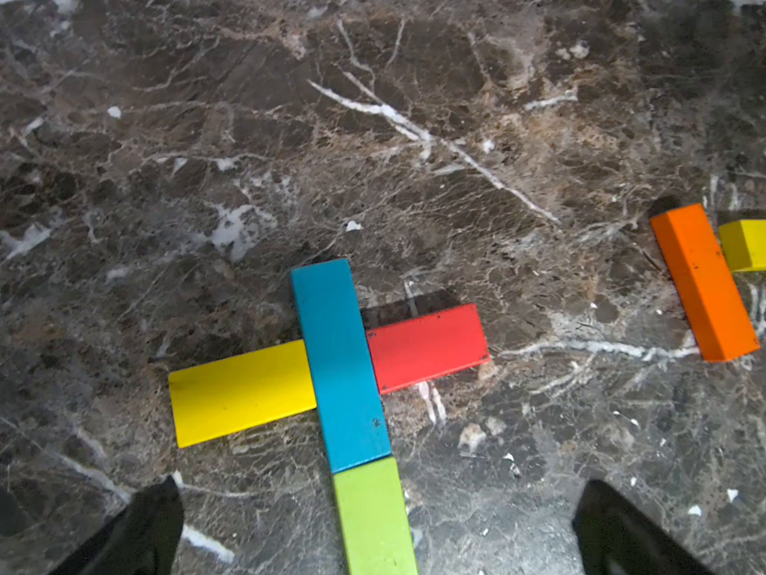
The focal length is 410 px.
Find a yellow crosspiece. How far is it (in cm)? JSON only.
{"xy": [240, 392], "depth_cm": 17.9}
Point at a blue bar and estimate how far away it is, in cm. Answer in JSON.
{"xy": [341, 363], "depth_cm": 19.0}
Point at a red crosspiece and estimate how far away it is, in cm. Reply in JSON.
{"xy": [427, 347], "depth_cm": 20.1}
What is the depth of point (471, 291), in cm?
22.9
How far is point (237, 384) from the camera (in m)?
0.180
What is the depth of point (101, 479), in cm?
17.5
